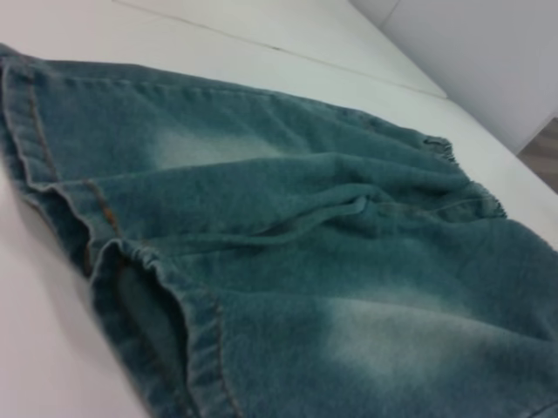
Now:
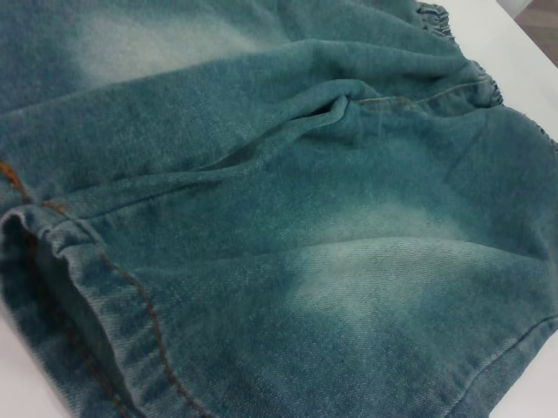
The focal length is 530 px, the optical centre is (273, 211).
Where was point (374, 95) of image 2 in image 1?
[389, 199]
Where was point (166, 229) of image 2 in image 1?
[219, 278]
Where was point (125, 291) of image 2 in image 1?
[198, 291]
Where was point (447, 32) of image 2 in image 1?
[452, 159]
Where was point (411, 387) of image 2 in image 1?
out of view
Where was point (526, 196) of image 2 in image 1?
[532, 292]
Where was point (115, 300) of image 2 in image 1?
[192, 295]
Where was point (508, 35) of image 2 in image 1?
[511, 170]
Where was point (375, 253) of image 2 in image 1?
[393, 321]
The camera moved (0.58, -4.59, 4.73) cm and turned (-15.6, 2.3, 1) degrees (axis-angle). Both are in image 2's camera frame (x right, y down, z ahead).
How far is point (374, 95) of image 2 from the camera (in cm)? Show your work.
Same point in image 1: (389, 199)
Lens distortion: small
Corrected for the turn = (389, 199) rotated by (15.6, -2.3, -1) degrees = (370, 49)
Shift in y = 49 - 95 = -46 px
Pixels from centre = 49 - 211 = -162 px
Depth = (focal length · move down - pixels from centre · move ahead) / shift = (530 · (-4.59) - (-162) · 4.73) / (-46) = (-2432.7 - (-766.26)) / (-46) = -1666.44 / (-46) = 36.2 cm
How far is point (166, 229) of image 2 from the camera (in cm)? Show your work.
Same point in image 1: (219, 278)
Lens distortion: small
Corrected for the turn = (219, 278) rotated by (15.6, -2.3, -1) degrees = (197, 134)
Shift in y = 134 - 229 = -95 px
Pixels from centre = 134 - 211 = -77 px
Depth = (focal length · move down - pixels from centre · move ahead) / shift = (530 · (-4.59) - (-77) · 4.73) / (-95) = (-2432.7 - (-364.21)) / (-95) = -2068.49 / (-95) = 21.8 cm
